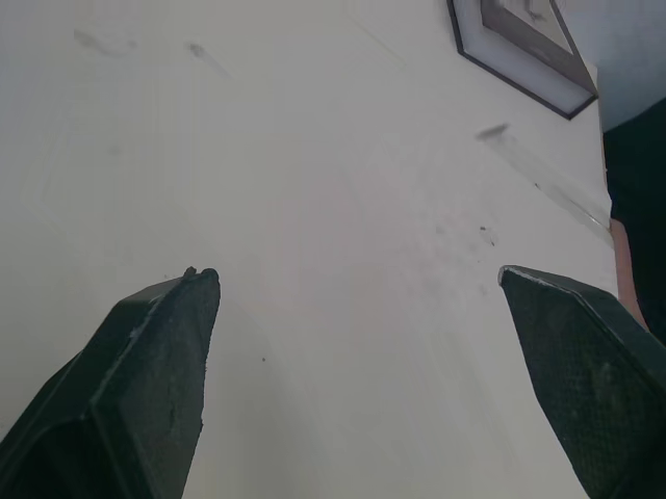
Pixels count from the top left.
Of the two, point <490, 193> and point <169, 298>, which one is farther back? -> Farther: point <490, 193>
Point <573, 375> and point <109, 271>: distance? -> Estimated: 143 millimetres.
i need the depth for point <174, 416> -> I'd say 70 millimetres.
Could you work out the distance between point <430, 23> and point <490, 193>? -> Roughly 209 millimetres in a straight line.
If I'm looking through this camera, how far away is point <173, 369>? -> The camera is 71 millimetres from point <173, 369>.
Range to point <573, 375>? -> It's 72 millimetres away.
